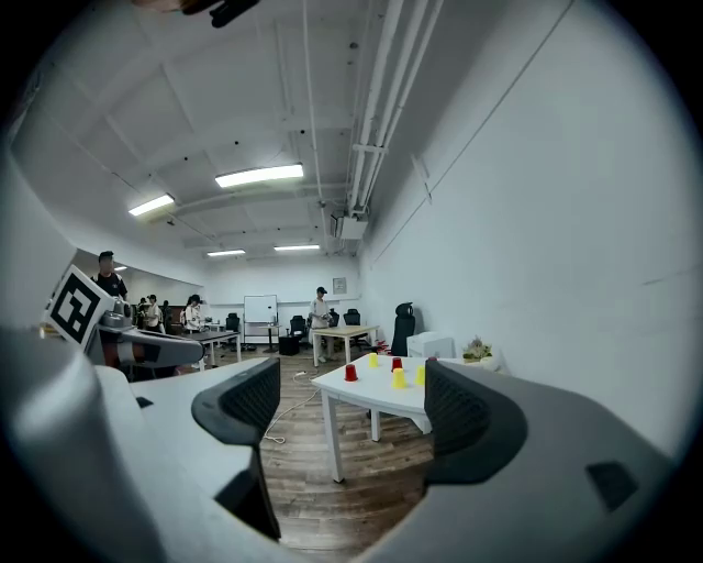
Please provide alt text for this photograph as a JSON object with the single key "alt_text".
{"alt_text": "Fisheye view from a gripper in a white-walled room, showing tables, office chairs, several people and a few small colored cups."}
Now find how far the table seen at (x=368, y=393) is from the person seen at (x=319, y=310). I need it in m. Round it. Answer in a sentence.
distance from the person seen at (x=319, y=310) to the table seen at (x=368, y=393) is roughly 3.0 m
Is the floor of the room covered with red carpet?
No, it is not.
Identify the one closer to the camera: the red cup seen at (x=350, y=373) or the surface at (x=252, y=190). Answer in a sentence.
Between the red cup seen at (x=350, y=373) and the surface at (x=252, y=190), the lens is nearest to the red cup seen at (x=350, y=373).
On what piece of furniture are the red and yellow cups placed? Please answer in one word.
Table
